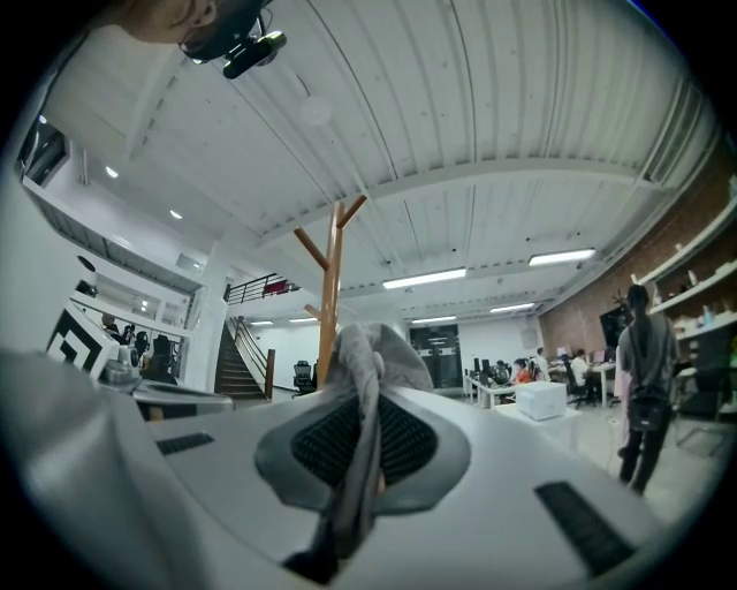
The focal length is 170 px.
- Find the distance between pixel column 463, row 239 and the camera.
- Somewhere near 2.15 m.
- Is pixel column 485, row 347 farther from the camera than pixel column 417, row 165, or is it the other way around?
- Pixel column 485, row 347, I'd say.
- how much further is pixel column 306, row 318 than pixel column 399, row 255 from the cam
- Roughly 2.00 m farther from the camera.
